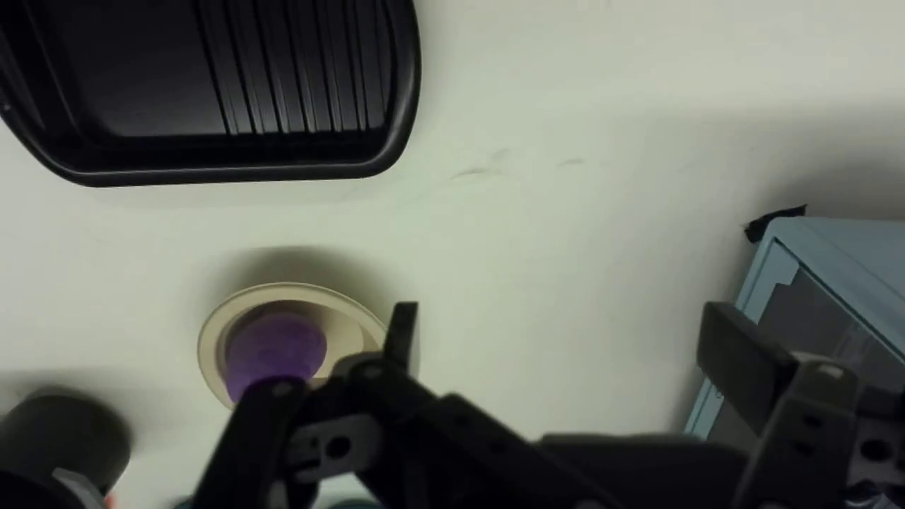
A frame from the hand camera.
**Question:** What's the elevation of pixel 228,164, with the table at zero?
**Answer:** About 2.3 centimeters.

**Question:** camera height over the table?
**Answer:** About 34.0 centimeters.

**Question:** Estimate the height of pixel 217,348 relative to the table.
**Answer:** About 4.2 centimeters.

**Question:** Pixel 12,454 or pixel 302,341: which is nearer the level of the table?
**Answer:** Pixel 302,341.

